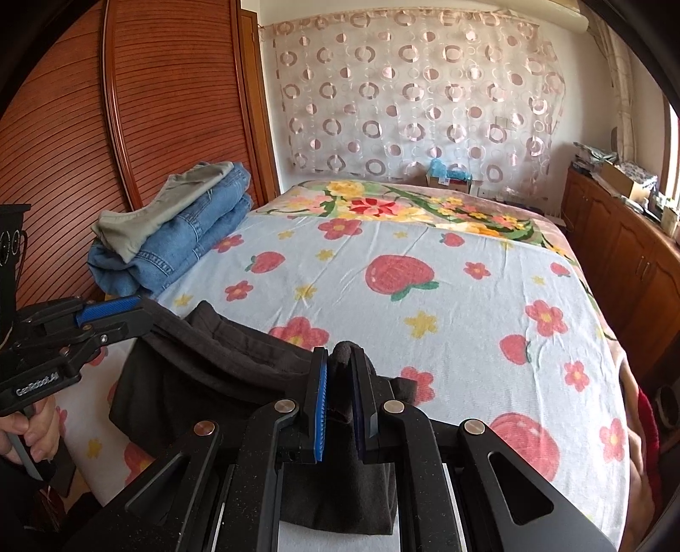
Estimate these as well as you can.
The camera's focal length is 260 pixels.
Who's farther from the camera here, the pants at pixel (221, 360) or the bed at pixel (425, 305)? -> the bed
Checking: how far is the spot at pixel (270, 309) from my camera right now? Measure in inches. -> 9.8 inches.
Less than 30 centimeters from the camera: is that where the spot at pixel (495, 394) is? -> yes
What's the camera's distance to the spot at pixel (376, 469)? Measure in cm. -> Close to 12.2 centimeters.
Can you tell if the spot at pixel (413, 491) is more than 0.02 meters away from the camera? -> yes
